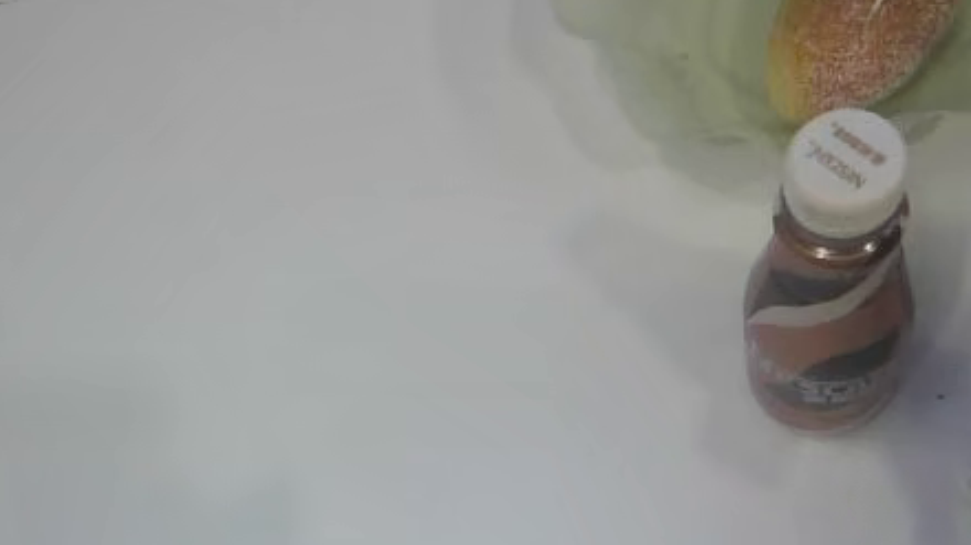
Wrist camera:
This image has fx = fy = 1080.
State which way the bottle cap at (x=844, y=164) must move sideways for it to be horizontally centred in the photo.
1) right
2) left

2

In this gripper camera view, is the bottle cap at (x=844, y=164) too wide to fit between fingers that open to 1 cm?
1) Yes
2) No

1

